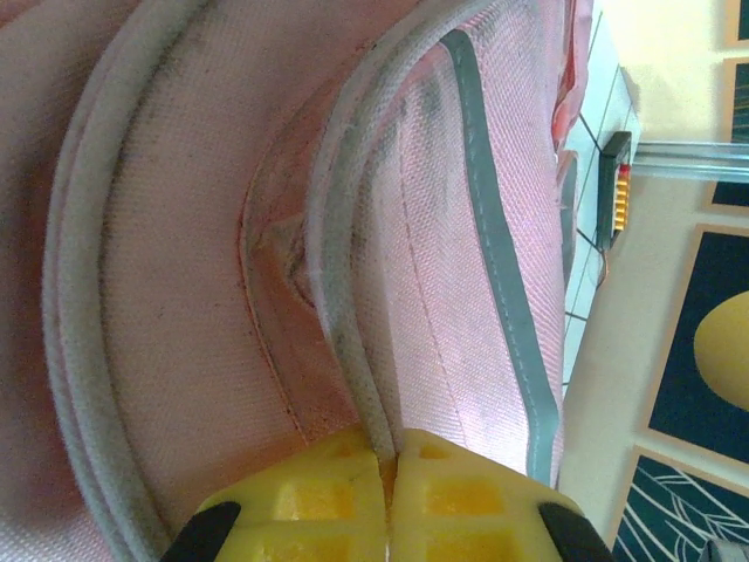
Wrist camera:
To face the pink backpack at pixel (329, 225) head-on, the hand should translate one centimetre to the left and five centimetres up.
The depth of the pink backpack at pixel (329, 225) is seven centimetres.
